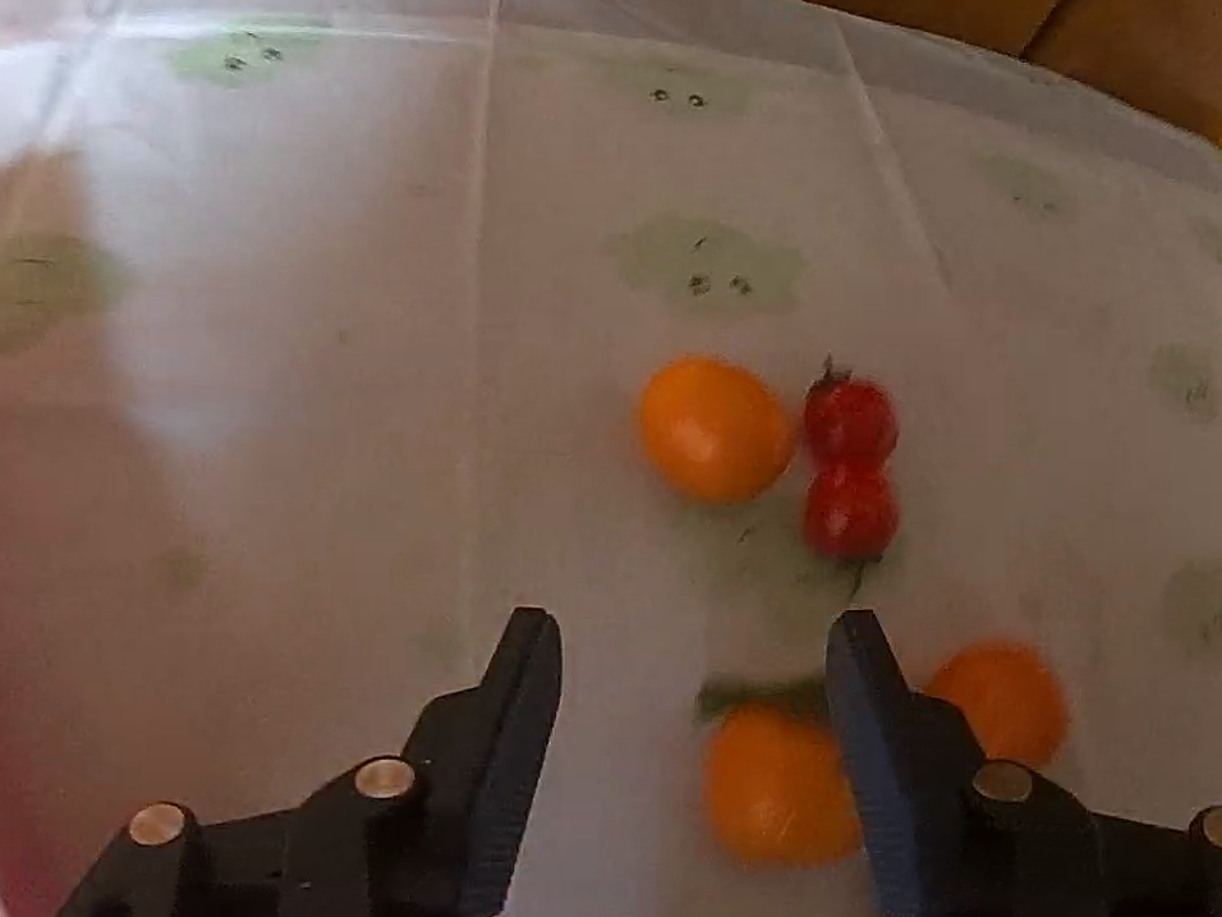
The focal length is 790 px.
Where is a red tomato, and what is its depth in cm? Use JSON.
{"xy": [851, 501], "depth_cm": 20.3}
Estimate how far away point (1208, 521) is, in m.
0.283
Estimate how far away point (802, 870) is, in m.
0.166
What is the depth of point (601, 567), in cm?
19.1
